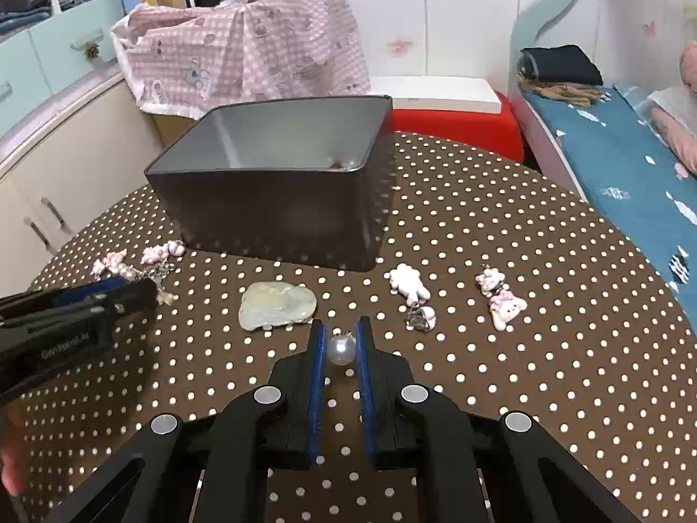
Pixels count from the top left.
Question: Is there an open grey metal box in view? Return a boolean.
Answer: True

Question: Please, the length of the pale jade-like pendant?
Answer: 43 millimeters.

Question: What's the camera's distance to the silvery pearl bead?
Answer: 124 millimeters.

